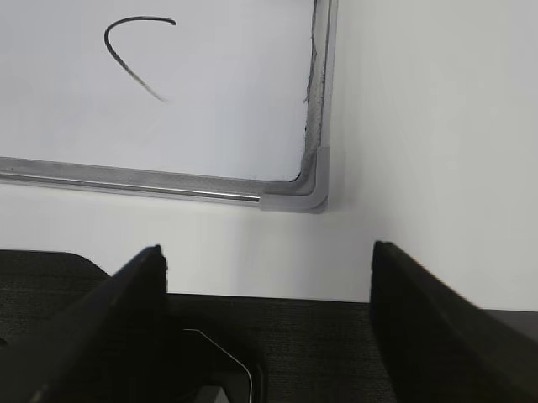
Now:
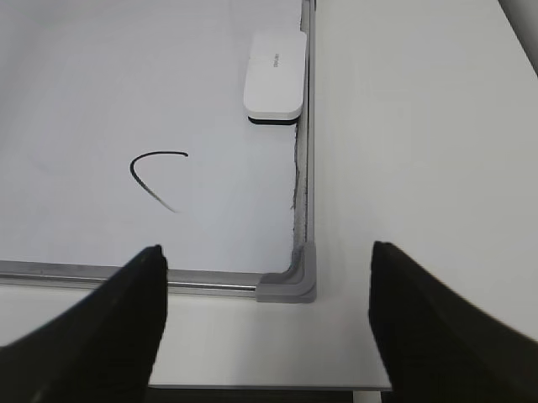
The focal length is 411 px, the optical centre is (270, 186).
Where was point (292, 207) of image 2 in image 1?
[306, 101]
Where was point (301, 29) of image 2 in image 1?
out of view
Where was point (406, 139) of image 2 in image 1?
[453, 10]
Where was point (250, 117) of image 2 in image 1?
out of view
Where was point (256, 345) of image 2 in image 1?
[260, 258]
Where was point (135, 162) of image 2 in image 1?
[110, 31]
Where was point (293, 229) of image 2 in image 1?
[305, 129]
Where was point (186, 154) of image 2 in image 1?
[173, 22]
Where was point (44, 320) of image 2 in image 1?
[25, 223]
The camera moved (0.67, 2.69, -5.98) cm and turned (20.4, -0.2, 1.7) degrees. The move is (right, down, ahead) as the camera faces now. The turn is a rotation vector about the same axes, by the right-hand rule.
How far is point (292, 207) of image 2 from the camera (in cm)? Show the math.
Same point in image 1: (306, 101)
Lens distortion: small
Corrected for the turn = (306, 101) rotated by (-20.4, 0.2, -1.7) degrees = (307, 248)
Disparity in y = 248 - 207 = 41 px
Pixels from centre = 248 - 186 = 62 px
Depth = (focal length · move down - pixels from centre · move ahead) / disparity = (411 · 2.69 - 62 · (-5.98)) / 41 = (1105.59 - (-370.76)) / 41 = 1476.35 / 41 = 36.0 cm
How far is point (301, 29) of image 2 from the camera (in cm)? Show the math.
Same point in image 1: out of view, so can't triangulate
Depth by eye ≈ 52.7 cm
